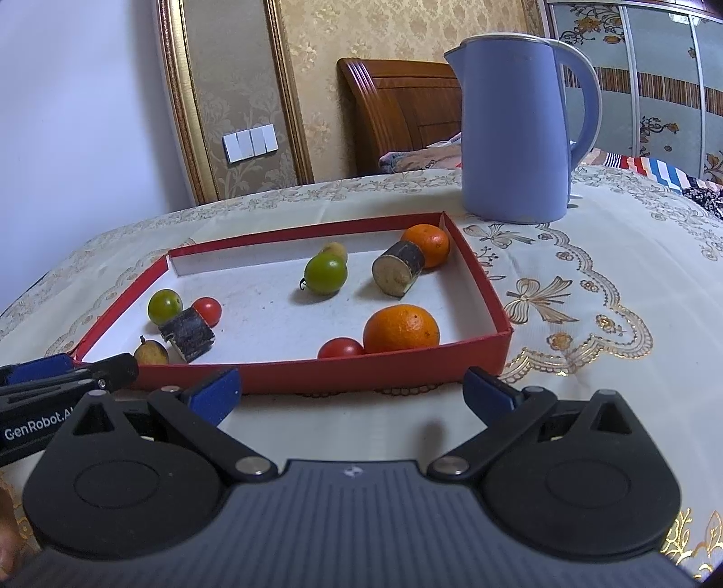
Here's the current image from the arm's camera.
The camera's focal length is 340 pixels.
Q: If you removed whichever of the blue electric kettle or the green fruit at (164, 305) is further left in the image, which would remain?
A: the blue electric kettle
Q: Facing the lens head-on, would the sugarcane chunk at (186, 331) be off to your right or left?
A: right
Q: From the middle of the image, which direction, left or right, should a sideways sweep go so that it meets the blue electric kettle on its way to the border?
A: right
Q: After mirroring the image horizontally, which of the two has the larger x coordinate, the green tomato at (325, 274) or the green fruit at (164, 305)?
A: the green fruit
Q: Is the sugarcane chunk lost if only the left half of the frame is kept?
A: no
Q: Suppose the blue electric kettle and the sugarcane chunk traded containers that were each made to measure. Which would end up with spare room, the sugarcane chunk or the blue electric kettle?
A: the sugarcane chunk
